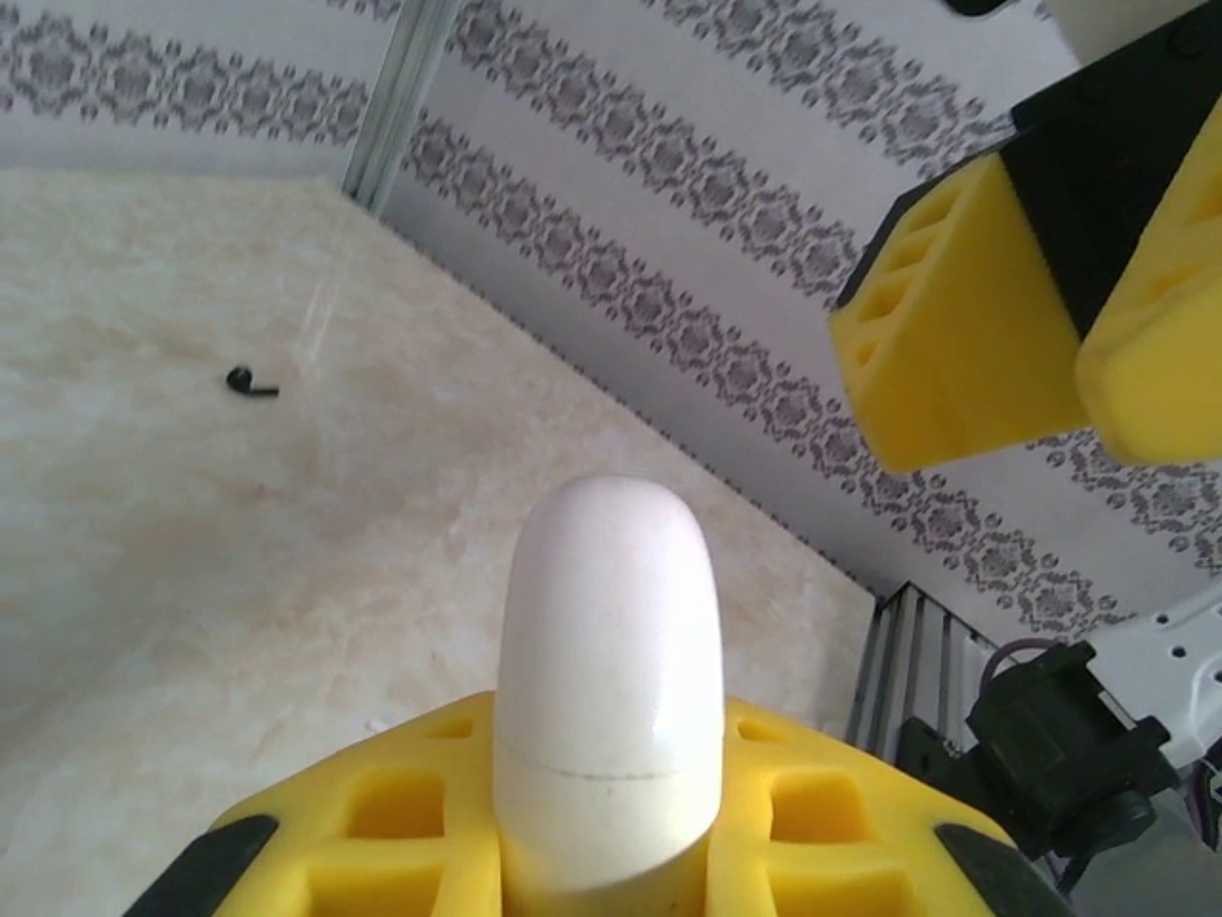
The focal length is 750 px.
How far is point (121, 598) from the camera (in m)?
0.325
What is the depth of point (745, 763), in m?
0.071
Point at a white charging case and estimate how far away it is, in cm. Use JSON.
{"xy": [608, 669], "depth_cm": 6.0}
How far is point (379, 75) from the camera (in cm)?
78.9
